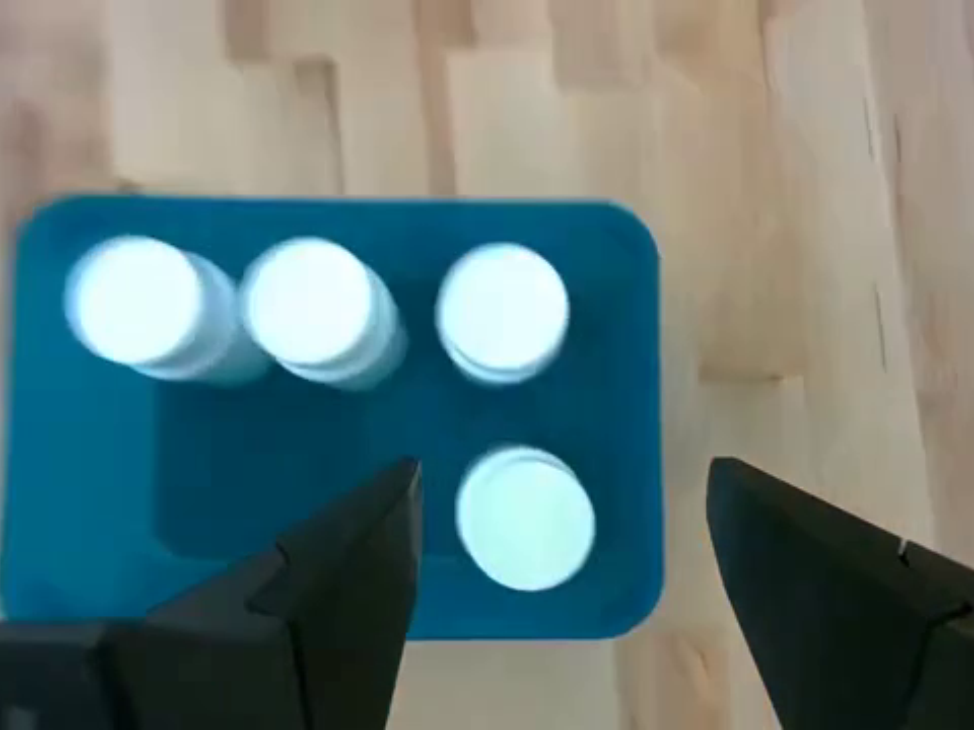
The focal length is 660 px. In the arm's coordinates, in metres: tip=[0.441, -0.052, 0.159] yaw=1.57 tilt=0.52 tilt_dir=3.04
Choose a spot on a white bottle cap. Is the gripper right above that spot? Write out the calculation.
White bottle cap: at (524, 516)
Where the gripper would land: (532, 485)
Error right in the picture ~ -0.003 m
Error up in the picture ~ -0.009 m
Picture right, in the arm's axes = (cos(yaw), sin(yaw)) = (cos(1.57), sin(1.57)) = (0.001, 1.000)
Picture up, in the arm's axes = (-sin(yaw), cos(yaw)) = (-1.000, 0.001)
Move = error right * picture right + error up * picture up = -0.003 * (0.001, 1.000) + (-0.009) * (-1.000, 0.001) = (0.009, -0.003) m
Target = tip + move = (0.441, -0.052) + (0.009, -0.003) = (0.450, -0.055) m
Distance to move = sqrt(0.009**2 + (-0.003)**2) = 0.009 m
Lined up (within 0.02 m)? 0.009 < 0.02, so yes
